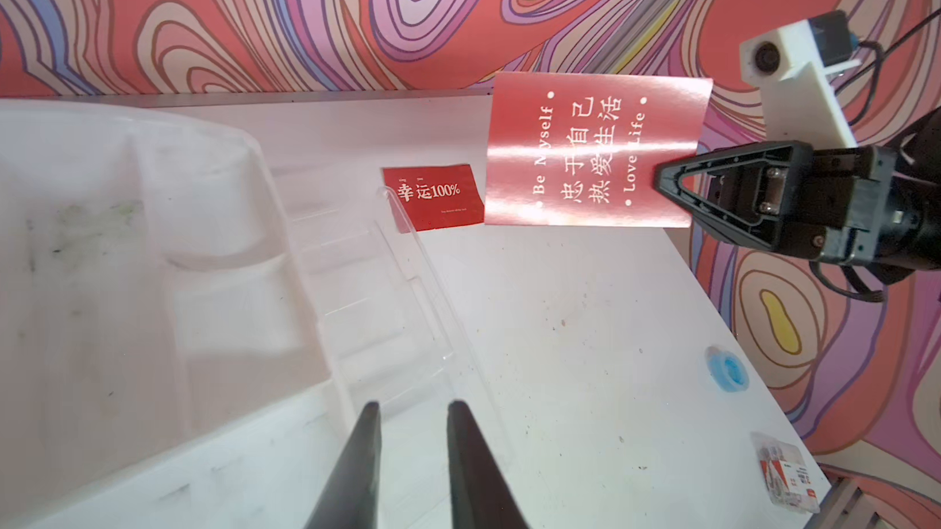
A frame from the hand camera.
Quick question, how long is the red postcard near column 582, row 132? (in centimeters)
14.0 cm
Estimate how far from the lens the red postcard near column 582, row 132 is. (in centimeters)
26.3 cm
